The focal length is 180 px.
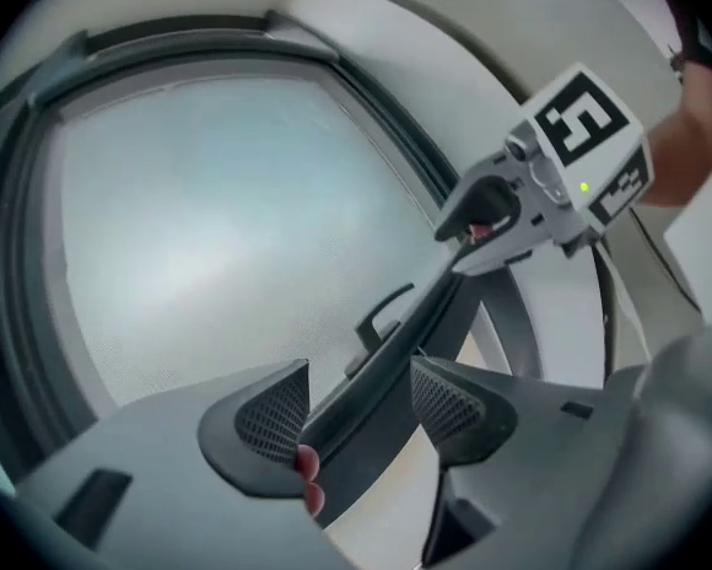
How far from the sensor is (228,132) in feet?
0.810

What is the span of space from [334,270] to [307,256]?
50 mm

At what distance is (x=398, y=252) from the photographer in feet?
1.285

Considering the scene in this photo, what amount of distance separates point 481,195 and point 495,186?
1.8 centimetres

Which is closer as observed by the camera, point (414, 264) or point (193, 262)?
point (193, 262)

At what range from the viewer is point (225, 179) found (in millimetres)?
234

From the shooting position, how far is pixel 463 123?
0.341 meters

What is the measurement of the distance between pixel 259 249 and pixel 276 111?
37.1 centimetres

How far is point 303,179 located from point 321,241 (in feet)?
0.431

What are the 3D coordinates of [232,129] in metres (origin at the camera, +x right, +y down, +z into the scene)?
(-0.243, -0.299, 0.252)

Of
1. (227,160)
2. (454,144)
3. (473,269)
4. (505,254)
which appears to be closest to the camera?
(505,254)

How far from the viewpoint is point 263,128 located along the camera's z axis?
28.8 centimetres

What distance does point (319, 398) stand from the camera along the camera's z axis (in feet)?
0.778

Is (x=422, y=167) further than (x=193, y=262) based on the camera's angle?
Yes

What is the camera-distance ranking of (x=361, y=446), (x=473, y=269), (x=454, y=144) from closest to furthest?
1. (x=473, y=269)
2. (x=361, y=446)
3. (x=454, y=144)

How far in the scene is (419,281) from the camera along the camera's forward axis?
1.323 ft

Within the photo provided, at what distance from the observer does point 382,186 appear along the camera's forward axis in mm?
427

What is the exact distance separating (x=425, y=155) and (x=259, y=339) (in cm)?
56.7

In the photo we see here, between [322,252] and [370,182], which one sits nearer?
[322,252]

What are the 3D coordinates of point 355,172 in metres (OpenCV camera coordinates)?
(-0.002, -0.262, 0.388)

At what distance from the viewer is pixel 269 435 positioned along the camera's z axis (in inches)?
2.88

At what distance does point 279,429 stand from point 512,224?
0.212 metres

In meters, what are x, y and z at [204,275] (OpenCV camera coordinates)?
(-0.195, -0.009, 0.200)
